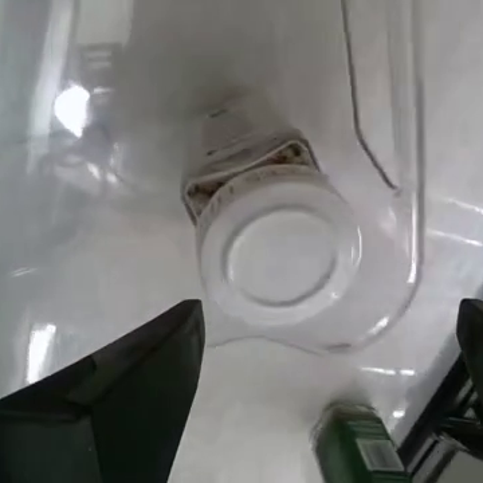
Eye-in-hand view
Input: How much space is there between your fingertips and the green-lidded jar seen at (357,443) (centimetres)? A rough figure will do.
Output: 21 centimetres.
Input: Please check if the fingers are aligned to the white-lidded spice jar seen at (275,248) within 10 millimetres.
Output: Nope.
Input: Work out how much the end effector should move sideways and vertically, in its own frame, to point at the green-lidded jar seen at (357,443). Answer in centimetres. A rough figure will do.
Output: Right: 3 centimetres, down: 17 centimetres.
